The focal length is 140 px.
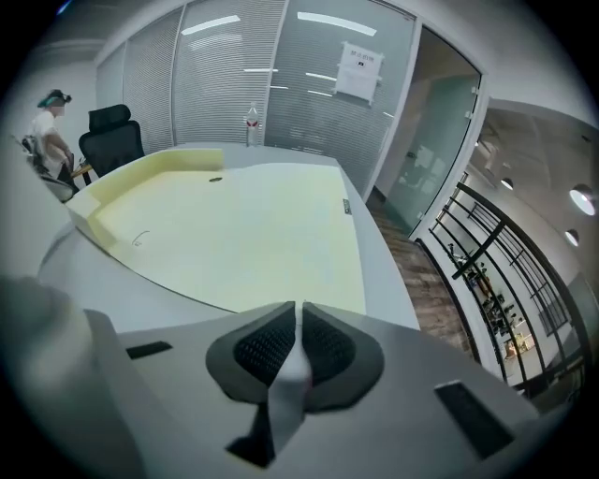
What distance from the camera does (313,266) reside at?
14.2 centimetres

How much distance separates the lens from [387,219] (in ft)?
6.333

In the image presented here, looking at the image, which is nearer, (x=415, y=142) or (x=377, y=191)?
(x=415, y=142)

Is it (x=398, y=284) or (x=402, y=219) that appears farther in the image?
(x=402, y=219)

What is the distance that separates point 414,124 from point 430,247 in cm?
179.0

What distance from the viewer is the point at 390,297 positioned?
0.140 m

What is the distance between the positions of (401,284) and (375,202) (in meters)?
2.552

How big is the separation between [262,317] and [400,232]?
216.5cm

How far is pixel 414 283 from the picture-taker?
1.117 m

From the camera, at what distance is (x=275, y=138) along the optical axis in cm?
109.8

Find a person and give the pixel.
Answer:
(47,123)

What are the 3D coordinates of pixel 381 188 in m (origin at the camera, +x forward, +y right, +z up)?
(2.370, 1.495, 0.893)

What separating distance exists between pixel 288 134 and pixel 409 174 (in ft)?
5.784

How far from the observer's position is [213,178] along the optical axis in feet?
0.856

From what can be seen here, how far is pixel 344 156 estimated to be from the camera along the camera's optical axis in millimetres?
1154

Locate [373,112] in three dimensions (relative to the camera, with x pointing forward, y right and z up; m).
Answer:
(0.869, 0.598, 1.022)

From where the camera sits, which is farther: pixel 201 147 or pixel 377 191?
pixel 377 191

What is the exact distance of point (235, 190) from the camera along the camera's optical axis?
221 millimetres
